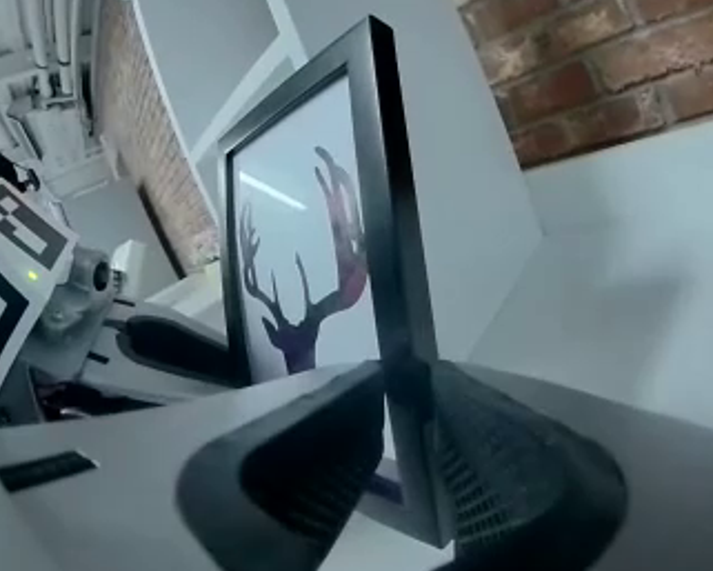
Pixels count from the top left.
### How far does the camera sit from point (598, 294)? Round it. Don't use digits.
Twenty-two centimetres

### Farther one, point (594, 385) or point (423, 158)?
Point (423, 158)

### Where along the depth axis is point (163, 172), counting from the camera? Round it. Don't use digits.
One hundred sixty centimetres

